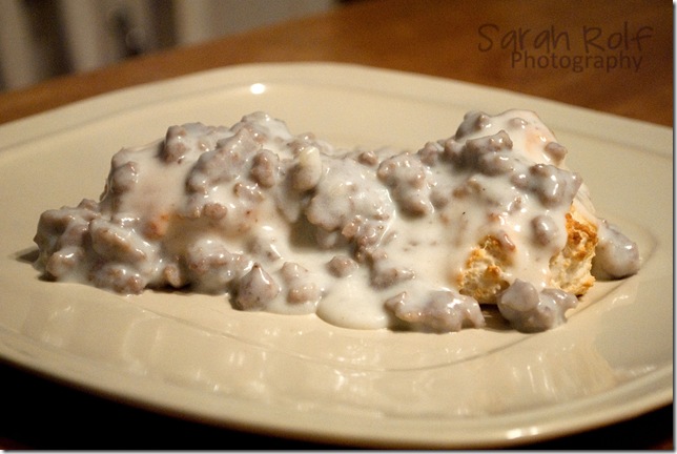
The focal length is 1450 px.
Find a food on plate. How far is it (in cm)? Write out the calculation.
Pixel: (346, 224)
Edge pixels: (43, 220), (636, 245)
Apparent size = √((636 − 43)² + (245 − 220)²) = 594 px
Physical size ≈ 16.5 cm
Distance = focal length × physical size / apparent size = 1450 × 16.5 / 594 = 40.3 cm
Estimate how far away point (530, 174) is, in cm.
40.1
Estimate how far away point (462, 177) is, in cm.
40.8
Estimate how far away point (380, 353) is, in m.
0.374
